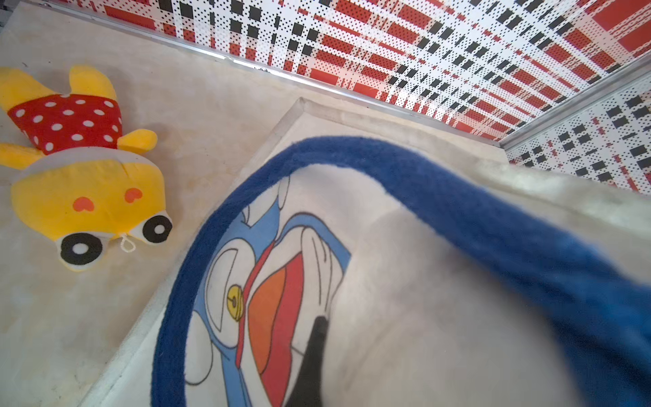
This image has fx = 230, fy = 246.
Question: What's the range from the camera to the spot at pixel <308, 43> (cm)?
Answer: 47.8 centimetres

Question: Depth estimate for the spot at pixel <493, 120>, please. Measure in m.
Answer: 0.717 metres

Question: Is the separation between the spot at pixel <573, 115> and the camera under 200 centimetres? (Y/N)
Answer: Y

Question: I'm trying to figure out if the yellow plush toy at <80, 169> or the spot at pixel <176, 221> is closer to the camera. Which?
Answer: the yellow plush toy at <80, 169>

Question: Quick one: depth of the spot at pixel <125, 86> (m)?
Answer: 0.345 metres

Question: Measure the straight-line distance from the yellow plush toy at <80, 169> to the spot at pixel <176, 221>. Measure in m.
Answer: 0.111 metres

